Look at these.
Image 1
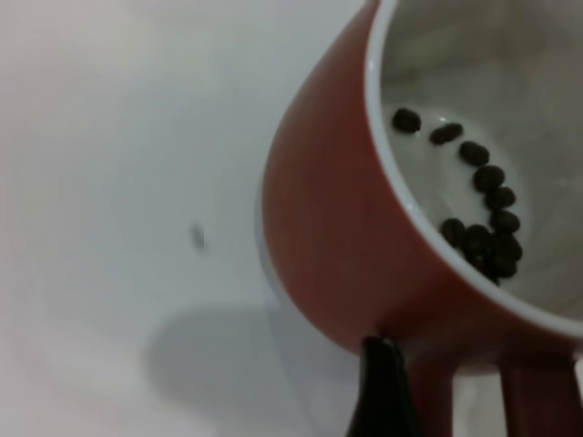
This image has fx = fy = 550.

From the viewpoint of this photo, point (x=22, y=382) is 16 cm away.
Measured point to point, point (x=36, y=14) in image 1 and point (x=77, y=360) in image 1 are 11 cm apart.
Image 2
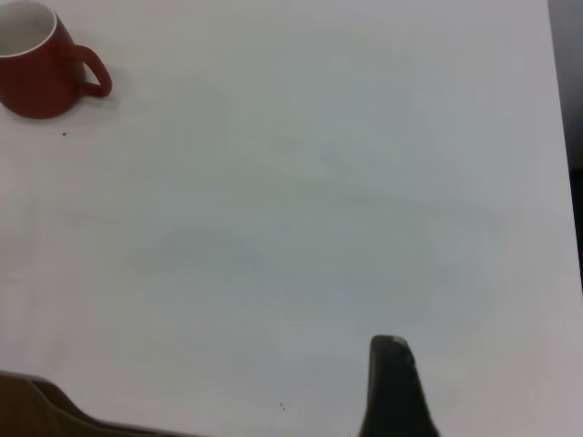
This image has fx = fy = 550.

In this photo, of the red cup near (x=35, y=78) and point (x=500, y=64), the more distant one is point (x=500, y=64).
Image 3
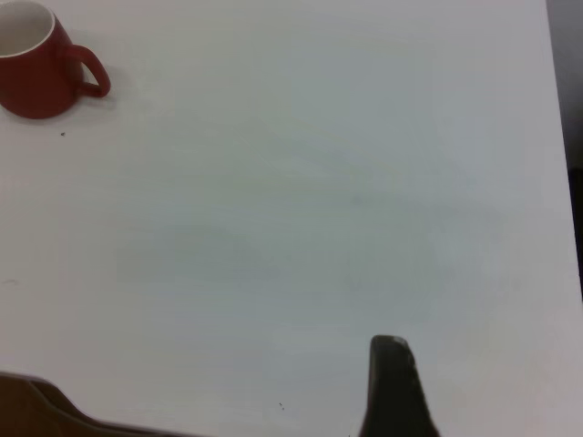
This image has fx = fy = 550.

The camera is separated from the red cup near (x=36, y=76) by 53 cm.
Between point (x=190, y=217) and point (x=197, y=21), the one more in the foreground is point (x=190, y=217).
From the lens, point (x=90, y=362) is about 47 cm away.
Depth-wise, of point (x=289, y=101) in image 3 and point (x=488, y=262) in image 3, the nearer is point (x=488, y=262) in image 3.
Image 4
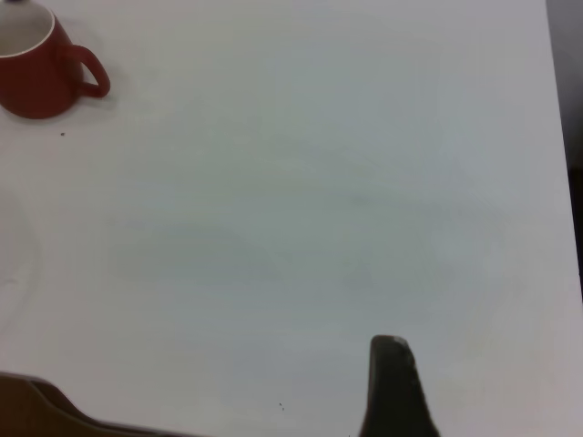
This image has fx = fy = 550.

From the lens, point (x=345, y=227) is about 53 cm away.
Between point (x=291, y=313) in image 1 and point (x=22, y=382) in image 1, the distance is 8 cm.
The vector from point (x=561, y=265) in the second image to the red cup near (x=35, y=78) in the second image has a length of 52 cm.
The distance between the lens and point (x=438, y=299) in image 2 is 50 cm.
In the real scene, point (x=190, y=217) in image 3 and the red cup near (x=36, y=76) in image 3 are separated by 20 cm, point to point.
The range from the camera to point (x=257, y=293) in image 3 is 50 cm.
